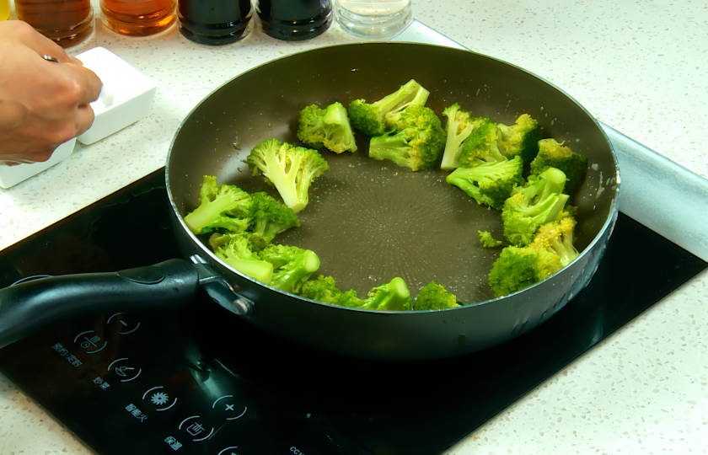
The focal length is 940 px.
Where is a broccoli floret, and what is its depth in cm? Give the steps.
Position in the image: (287, 169)
Edge pixels: (254, 147), (309, 184)
Span in the image = √((309 - 254)² + (184 - 147)²) = 66 px
Physical span ≈ 4.6 cm
Depth = focal length · physical span / span in the image = 940 · 4.6 / 66 = 65.5 cm
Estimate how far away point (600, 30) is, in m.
0.792
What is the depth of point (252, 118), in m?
0.678
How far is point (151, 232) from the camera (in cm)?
61.1
